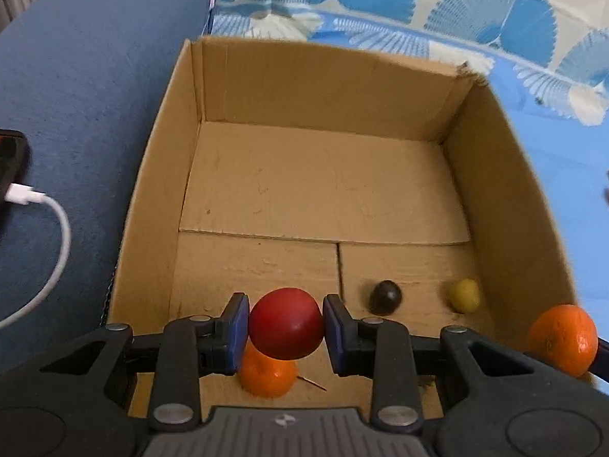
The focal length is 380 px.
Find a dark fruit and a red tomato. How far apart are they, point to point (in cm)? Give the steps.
Dark fruit: pixel (385, 298), depth ~ 27.8 cm
Red tomato: pixel (285, 327), depth ~ 12.8 cm
Difference across the image ~ 7.9 cm
Depth difference = 27.8 - 12.8 = 15.0 cm
Total distance = sqrt(difference across the image**2 + depth difference**2) = sqrt(7.9**2 + 15.0**2) = 17.0 cm
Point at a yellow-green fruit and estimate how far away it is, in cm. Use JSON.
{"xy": [465, 294], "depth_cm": 28.2}
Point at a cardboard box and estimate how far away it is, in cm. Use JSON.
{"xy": [317, 169], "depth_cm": 36.3}
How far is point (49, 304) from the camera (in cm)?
17.8
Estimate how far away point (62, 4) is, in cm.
28.6
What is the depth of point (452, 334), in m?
0.093
